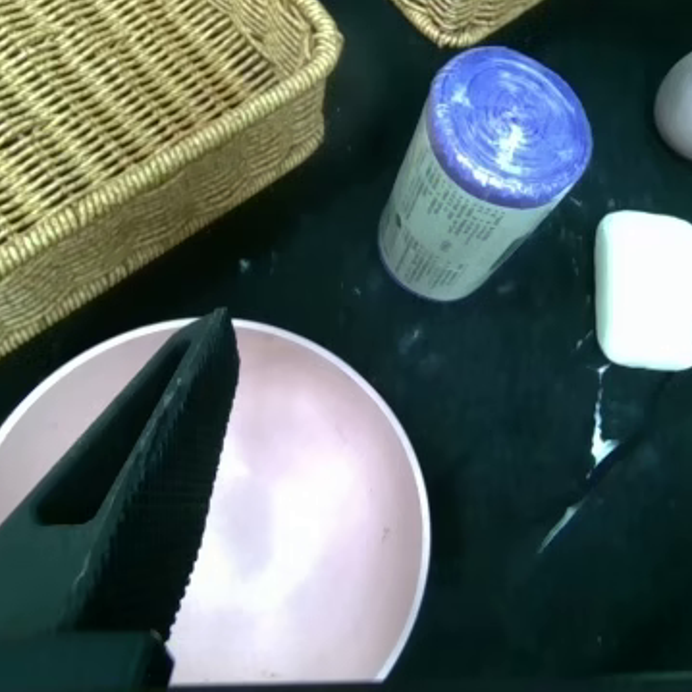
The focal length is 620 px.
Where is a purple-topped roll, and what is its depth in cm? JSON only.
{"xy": [498, 155], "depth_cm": 22.0}
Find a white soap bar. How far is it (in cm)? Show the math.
Location: (652, 268)
Endpoints: (652, 214), (652, 369)
Size in pixels = 369 - 214 = 155 px
Real size ≈ 8.7 cm
Distance = focal length * real size / size in pixels = 620 * 8.7 / 155 = 34.8 cm
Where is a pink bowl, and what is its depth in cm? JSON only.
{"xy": [309, 573], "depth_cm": 26.7}
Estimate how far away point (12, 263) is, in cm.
21.9
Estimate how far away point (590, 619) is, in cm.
29.5
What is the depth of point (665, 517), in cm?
31.8
